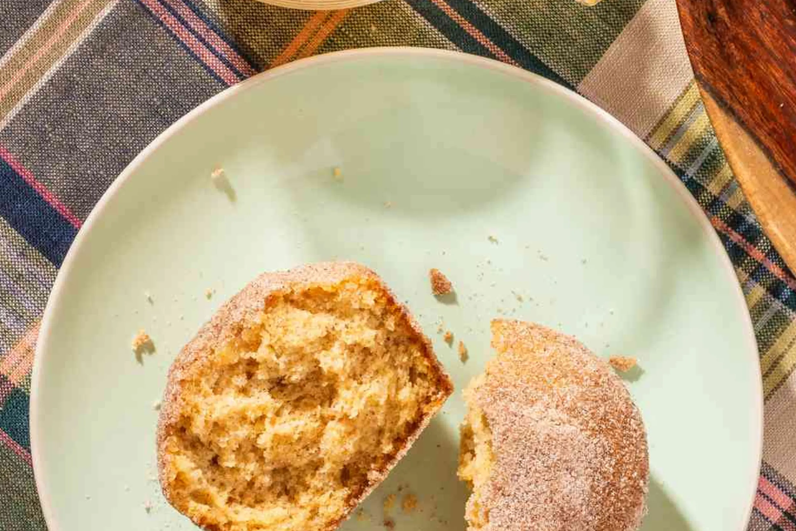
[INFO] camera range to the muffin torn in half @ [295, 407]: 376 mm
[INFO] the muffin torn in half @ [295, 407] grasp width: 73 mm
